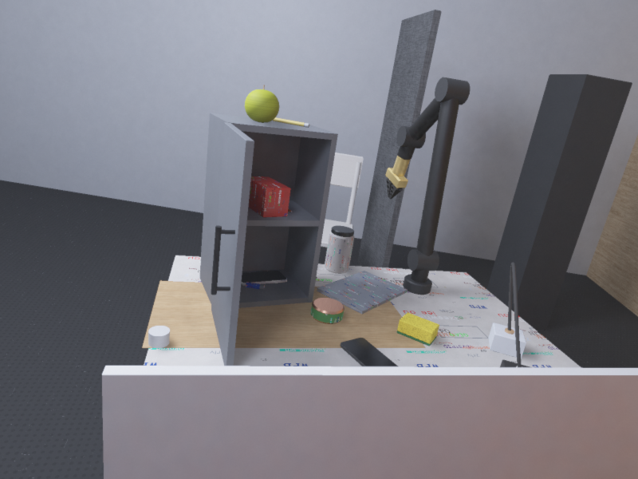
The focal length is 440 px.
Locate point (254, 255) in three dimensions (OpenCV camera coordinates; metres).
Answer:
(-0.190, 0.046, 1.310)

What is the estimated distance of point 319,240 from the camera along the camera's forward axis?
1.158 m

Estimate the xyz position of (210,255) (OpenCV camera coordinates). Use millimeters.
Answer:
(-275, 42, 1123)

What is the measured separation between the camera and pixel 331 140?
1.073 m

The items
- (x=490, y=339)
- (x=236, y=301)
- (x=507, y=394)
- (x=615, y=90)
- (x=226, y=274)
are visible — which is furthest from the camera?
(x=615, y=90)

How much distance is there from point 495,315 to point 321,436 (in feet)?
2.698

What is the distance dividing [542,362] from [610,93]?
1.773 m

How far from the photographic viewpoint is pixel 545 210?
237.2cm

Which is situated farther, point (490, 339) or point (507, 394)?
point (490, 339)

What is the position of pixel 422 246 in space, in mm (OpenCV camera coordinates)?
(315, 21, 1347)

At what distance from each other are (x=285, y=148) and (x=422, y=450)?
0.830 m

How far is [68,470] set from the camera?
1314 millimetres

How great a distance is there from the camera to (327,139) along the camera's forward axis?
1.067m

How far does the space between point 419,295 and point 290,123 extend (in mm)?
651

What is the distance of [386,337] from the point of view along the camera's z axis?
1.097 metres

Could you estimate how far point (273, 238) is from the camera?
1316 millimetres

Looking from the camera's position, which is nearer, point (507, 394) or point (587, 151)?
point (507, 394)

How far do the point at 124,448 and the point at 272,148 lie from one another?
0.823m

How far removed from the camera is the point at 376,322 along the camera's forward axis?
1.160 metres

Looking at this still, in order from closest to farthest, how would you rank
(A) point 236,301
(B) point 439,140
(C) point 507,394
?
(C) point 507,394 → (A) point 236,301 → (B) point 439,140

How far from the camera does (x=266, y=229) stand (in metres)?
1.296

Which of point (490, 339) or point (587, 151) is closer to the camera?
point (490, 339)

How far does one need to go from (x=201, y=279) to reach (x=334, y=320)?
0.401m
